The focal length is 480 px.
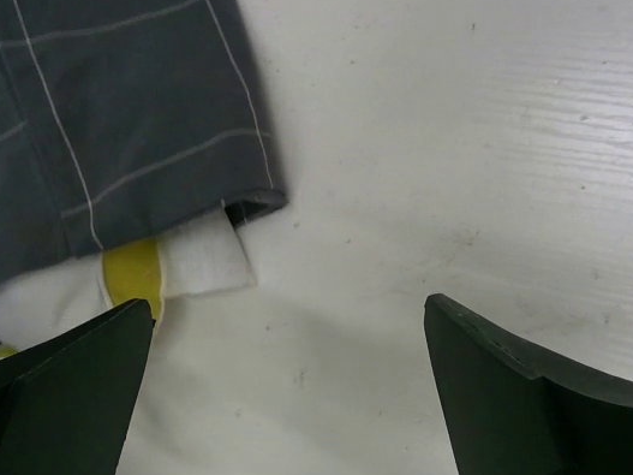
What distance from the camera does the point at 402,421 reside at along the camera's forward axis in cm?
24.2

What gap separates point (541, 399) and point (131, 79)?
0.255 metres

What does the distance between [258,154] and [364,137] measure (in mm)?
56

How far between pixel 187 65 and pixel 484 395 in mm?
226

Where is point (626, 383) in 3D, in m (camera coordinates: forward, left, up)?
(0.081, -0.053, -0.025)

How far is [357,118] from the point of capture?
0.820 ft

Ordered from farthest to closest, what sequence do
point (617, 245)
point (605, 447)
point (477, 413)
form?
point (617, 245), point (477, 413), point (605, 447)

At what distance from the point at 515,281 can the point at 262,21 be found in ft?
0.649

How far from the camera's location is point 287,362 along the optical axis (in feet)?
0.891

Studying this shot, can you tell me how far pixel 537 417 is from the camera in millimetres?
78

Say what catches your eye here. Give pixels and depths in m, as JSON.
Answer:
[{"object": "pillowcase hem", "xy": [97, 98], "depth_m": 0.265}]

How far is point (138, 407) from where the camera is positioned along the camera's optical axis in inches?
12.83

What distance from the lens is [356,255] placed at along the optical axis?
251 millimetres

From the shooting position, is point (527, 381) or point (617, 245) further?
point (617, 245)

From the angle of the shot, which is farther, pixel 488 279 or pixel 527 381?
pixel 488 279

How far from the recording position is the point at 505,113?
220 mm

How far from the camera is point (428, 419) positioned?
0.236 meters

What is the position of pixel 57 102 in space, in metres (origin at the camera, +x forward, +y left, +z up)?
(0.269, 0.150, 0.078)
